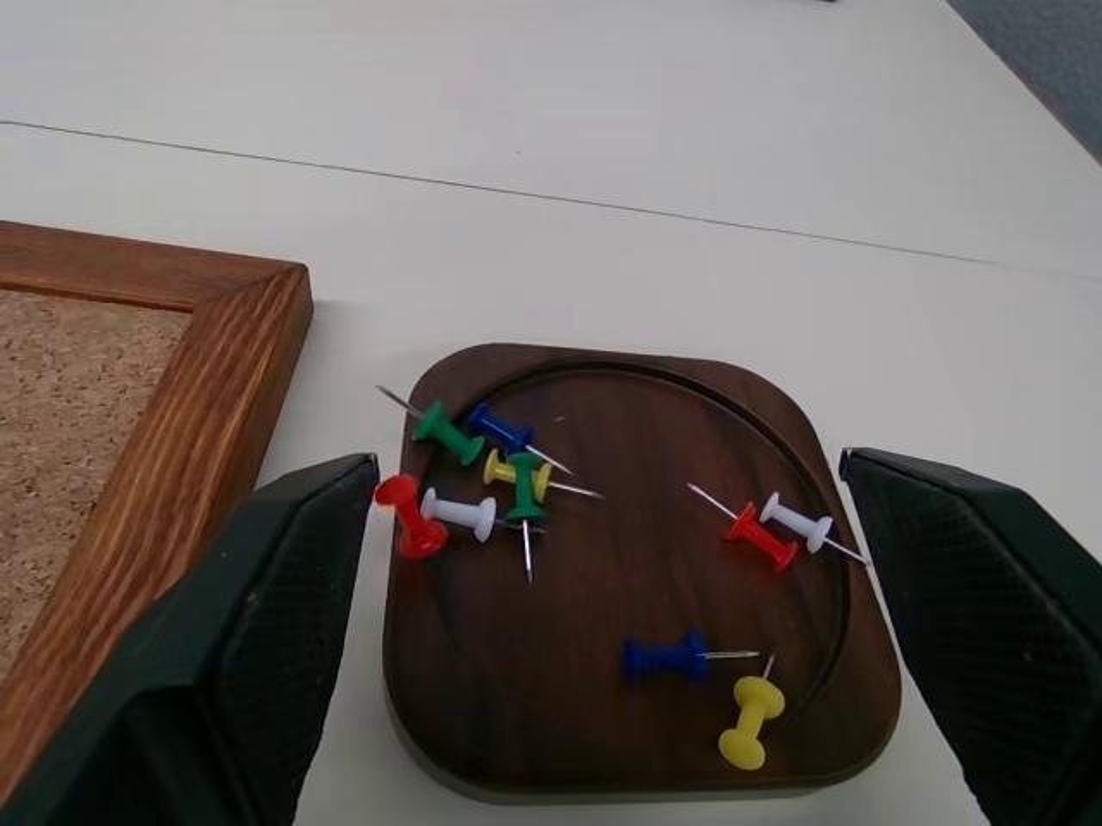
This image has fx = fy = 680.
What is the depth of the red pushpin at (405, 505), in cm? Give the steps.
Real span ≈ 1.7 cm
Opposite edges: (391, 477), (429, 554)
Span in the image = √((429 − 391)² + (554 − 477)²) = 86 px
Distance = focal length × real span ÷ span in the image = 680 × 1.7 ÷ 86 = 13.4 cm
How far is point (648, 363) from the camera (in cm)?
18.2
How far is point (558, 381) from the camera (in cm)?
17.5
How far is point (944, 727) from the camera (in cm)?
8.0
